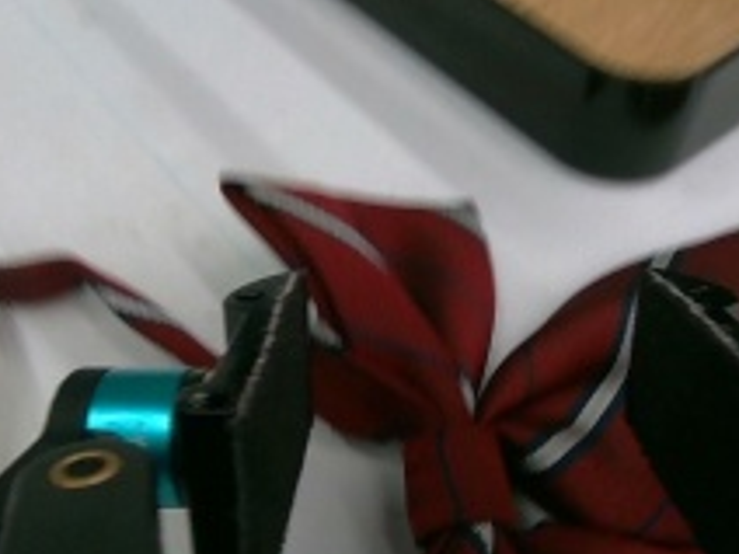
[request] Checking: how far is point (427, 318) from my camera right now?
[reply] Around 12.8 cm.
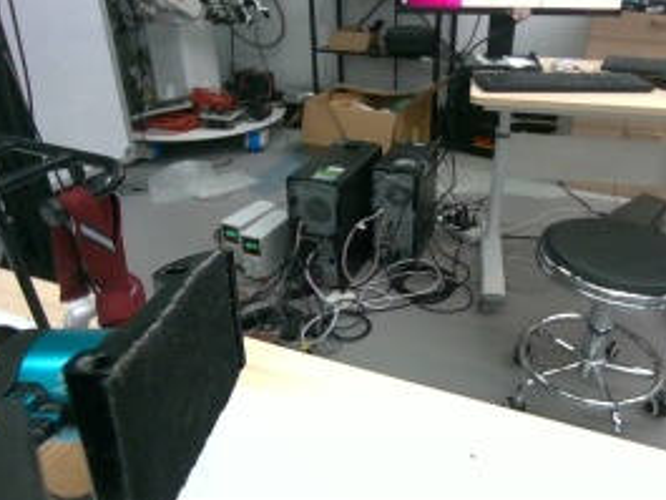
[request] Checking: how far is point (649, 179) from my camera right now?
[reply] Around 167.2 cm.
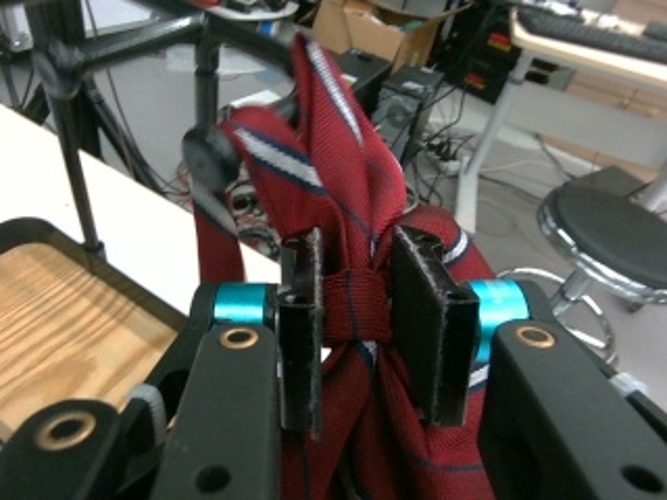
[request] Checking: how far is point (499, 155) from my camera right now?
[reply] Around 211.3 cm.
